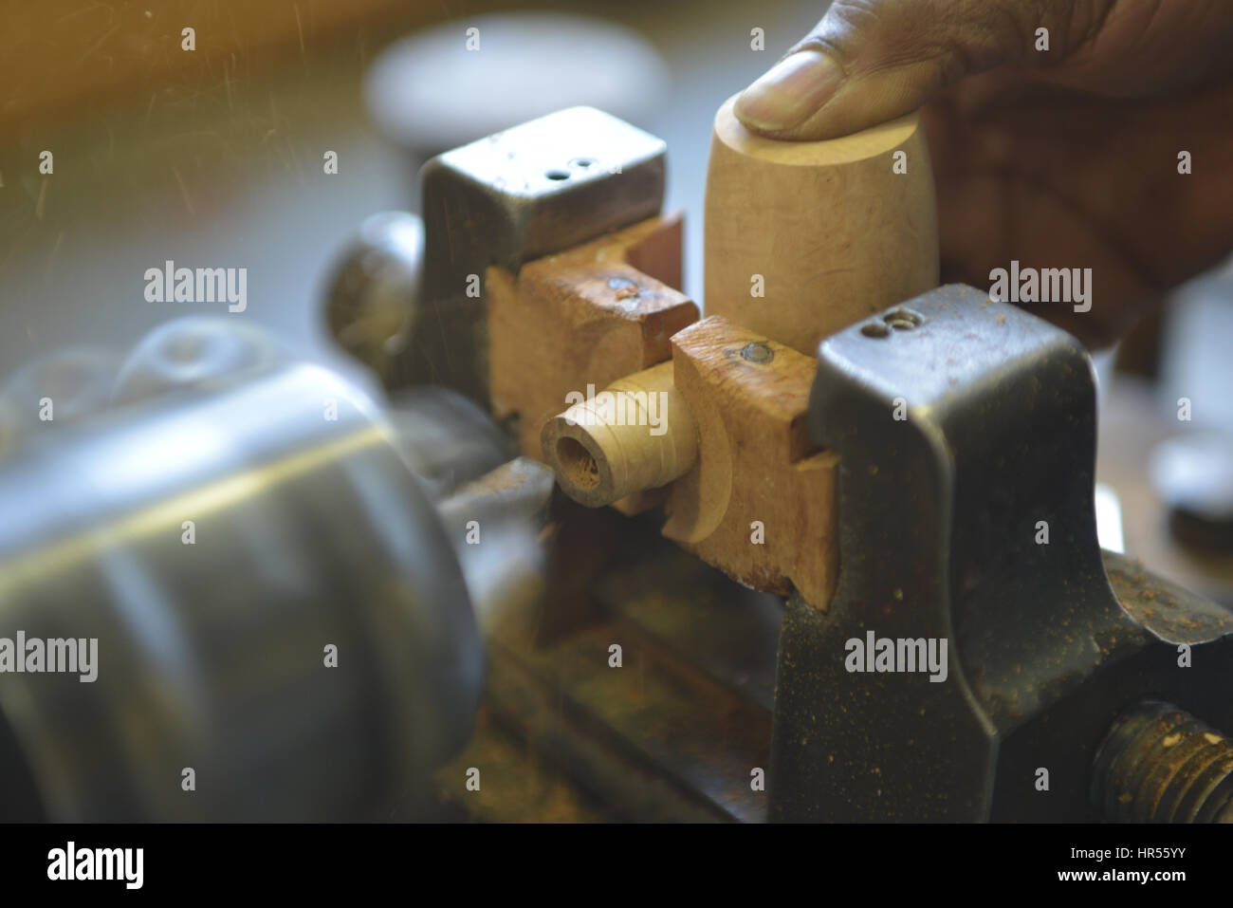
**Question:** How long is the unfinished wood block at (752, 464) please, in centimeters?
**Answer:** Around 4.6 cm long.

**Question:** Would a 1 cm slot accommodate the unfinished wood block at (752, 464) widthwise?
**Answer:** no

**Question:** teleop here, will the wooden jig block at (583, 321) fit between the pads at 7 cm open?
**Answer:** yes

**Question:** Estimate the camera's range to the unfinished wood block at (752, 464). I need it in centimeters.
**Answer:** About 32.0 cm from the camera.

